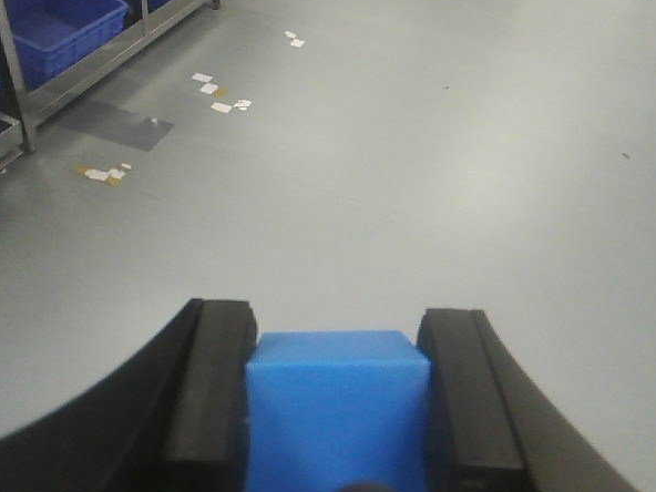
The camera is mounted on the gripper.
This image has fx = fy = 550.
what is distance of point (19, 401) to the camera
Measure in m.
Answer:
1.10
Tell me the distance from the viewpoint to the blue block @ (337, 428). Measure in m.
Answer:
0.11
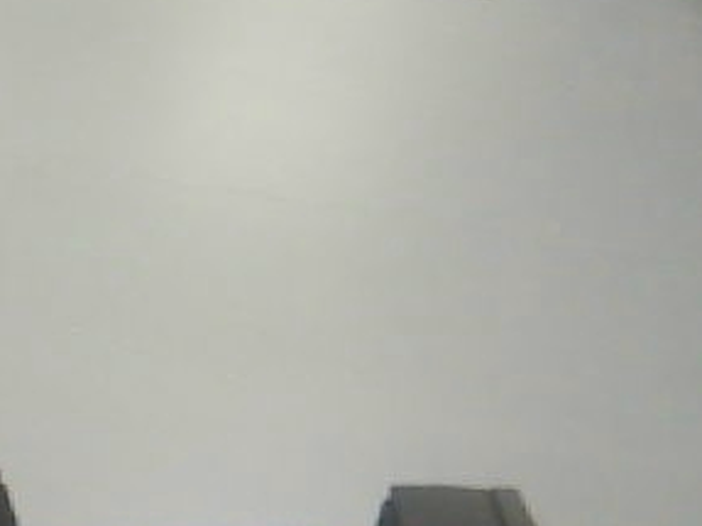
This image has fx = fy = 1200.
what is distance of point (365, 106) to the camera
Measure in m.
Answer:
1.96
Tell me the distance from the viewpoint to point (238, 353). Measure in m.
Answer:
1.48
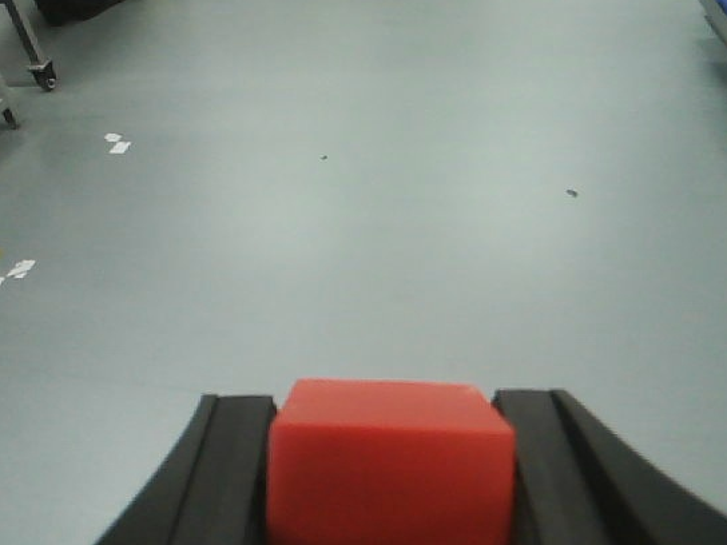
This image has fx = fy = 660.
what is distance of point (452, 64) to the camera
Measure in m.
Answer:
2.68
Tell me the distance from the viewpoint to the grey floor @ (424, 160). Measure in m.
Answer:
1.86
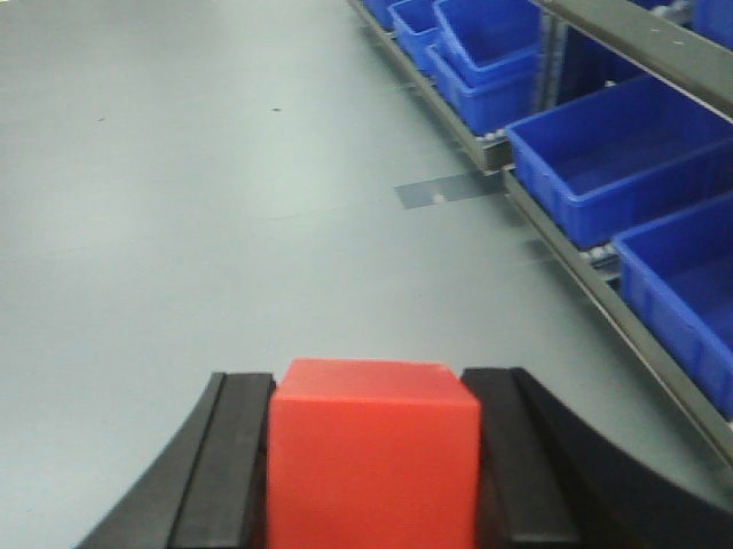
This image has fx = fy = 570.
what is distance of point (598, 348) to the camera
Measure in m.
Answer:
1.19
Tell me the distance from the viewpoint to the bright red block @ (372, 451). Measure in m.
Answer:
0.10
